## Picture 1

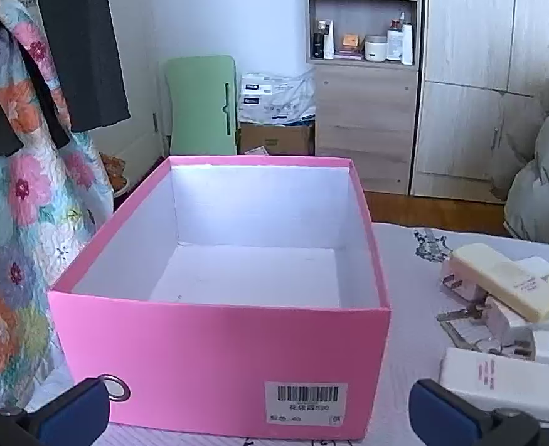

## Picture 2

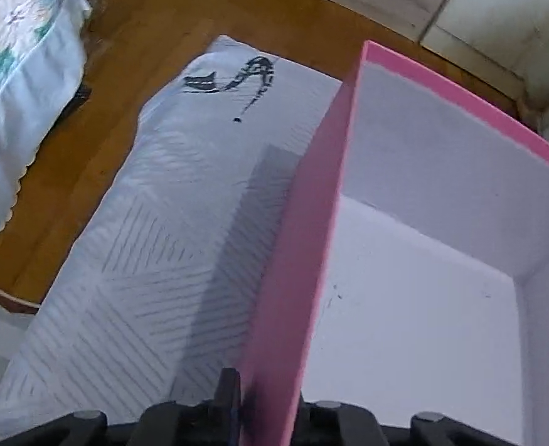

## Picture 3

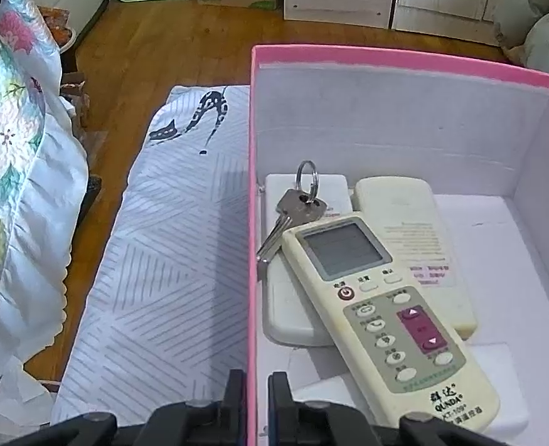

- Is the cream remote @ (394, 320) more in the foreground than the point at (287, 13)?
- yes
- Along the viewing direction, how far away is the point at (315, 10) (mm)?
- 1859mm
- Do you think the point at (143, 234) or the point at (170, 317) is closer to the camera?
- the point at (170, 317)
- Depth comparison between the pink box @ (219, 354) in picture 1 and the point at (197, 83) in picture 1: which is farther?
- the point at (197, 83) in picture 1
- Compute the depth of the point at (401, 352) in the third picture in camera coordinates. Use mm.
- 191mm
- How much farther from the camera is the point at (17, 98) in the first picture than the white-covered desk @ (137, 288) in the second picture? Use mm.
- 732mm
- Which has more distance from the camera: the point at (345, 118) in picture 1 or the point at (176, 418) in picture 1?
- the point at (345, 118) in picture 1
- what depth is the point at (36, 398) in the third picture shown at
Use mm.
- 817mm
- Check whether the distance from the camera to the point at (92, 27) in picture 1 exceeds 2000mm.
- no
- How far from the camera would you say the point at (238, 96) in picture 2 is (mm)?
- 336mm
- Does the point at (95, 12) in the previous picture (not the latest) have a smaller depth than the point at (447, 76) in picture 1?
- yes
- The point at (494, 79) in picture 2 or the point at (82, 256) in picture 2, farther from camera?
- the point at (494, 79) in picture 2
